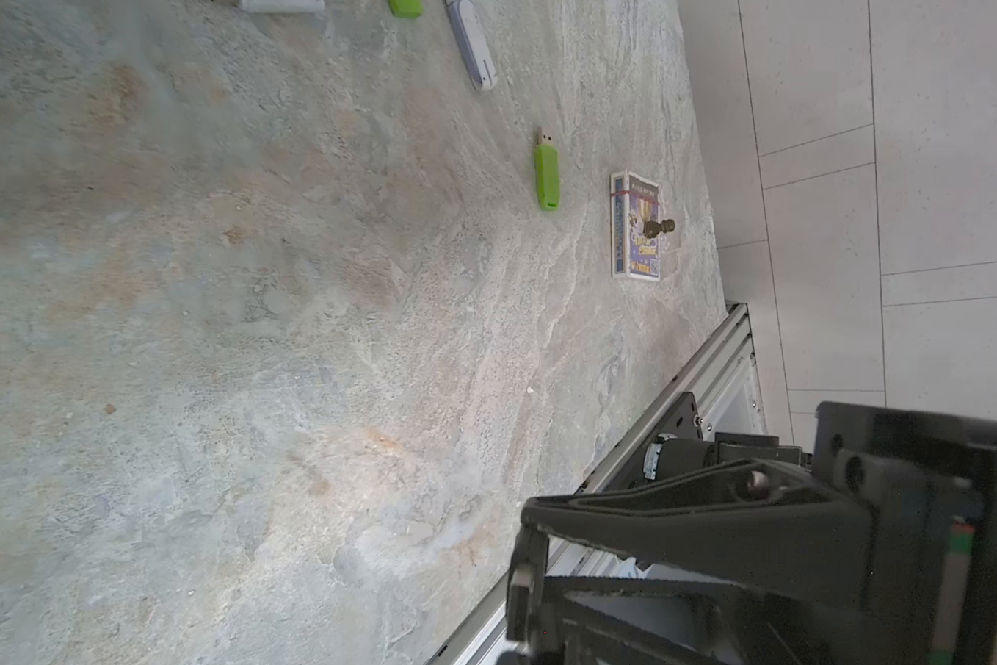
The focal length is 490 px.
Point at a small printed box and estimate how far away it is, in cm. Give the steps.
Position in the image: (634, 192)
Edge pixels: (635, 174), (635, 278)
Size in pixels = 278 − 174 = 104 px
Real size ≈ 9.3 cm
Depth = focal length × real size / size in pixels = 490 × 9.3 / 104 = 43.8 cm
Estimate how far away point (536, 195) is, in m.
0.379
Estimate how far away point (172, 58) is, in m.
0.206
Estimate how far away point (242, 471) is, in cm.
23.2
